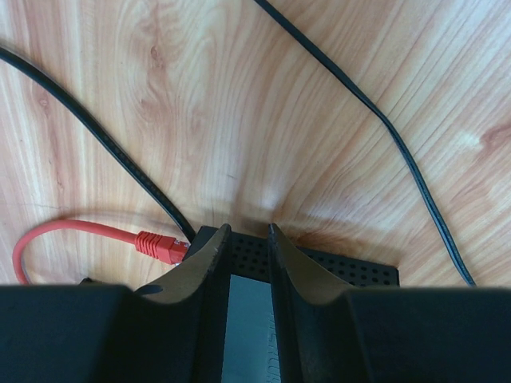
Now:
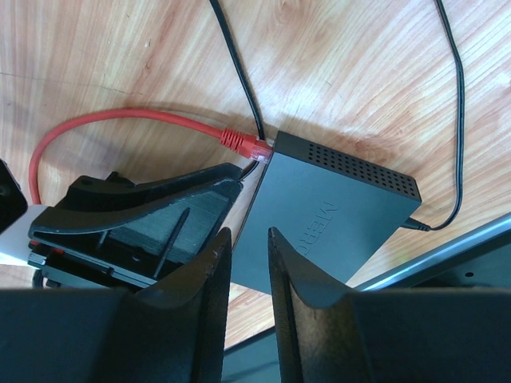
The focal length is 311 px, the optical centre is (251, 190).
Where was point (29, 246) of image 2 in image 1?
out of view
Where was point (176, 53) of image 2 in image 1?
[74, 167]
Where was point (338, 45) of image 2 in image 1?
[221, 134]
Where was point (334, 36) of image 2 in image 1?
[211, 124]
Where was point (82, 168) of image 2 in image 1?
[57, 274]
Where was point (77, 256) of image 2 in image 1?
out of view
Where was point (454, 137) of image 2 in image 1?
[430, 221]
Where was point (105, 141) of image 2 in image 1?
[62, 250]
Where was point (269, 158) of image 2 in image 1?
hidden
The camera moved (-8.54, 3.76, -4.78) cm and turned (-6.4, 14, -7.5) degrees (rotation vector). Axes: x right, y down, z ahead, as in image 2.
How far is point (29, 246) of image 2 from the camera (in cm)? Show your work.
In image 1: out of view, so can't triangulate
Depth by eye ≈ 18.4 cm
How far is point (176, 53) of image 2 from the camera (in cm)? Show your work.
In image 1: (74, 167)
Lens distortion: small
With the camera's turn undone = (74, 167) rotated by (6.4, -14, 7.5) degrees = (-43, 89)
Shift in x = -43 − 176 = -219 px
Pixels from centre = -43 − 251 = -294 px
Depth = (focal length × move right − pixels from centre × move ahead) ÷ shift = (311 × (-8.54) − (-294) × (-4.78)) ÷ (-219) = (-2655.94 − 1405.32) ÷ (-219) = -4061.26 ÷ (-219) = 18.5 cm
